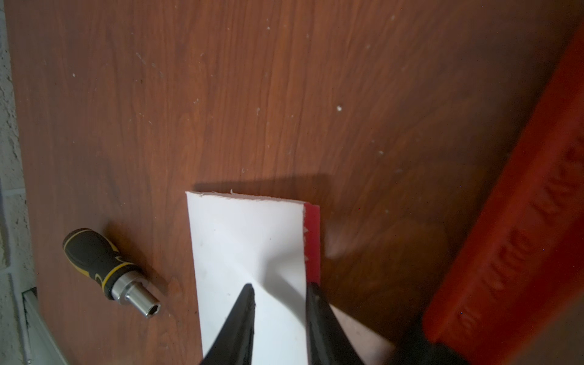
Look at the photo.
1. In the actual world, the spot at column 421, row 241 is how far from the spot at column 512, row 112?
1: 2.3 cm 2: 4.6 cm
2
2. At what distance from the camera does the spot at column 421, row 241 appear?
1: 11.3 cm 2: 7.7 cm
2
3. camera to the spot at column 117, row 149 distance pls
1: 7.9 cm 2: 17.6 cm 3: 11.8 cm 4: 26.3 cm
2
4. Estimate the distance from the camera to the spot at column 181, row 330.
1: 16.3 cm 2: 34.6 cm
1
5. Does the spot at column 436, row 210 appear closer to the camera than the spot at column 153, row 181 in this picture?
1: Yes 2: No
1
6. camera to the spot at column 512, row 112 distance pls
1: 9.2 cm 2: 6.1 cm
2
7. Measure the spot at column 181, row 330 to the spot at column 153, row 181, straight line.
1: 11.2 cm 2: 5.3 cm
1
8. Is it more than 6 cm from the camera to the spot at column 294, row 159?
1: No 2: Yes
2
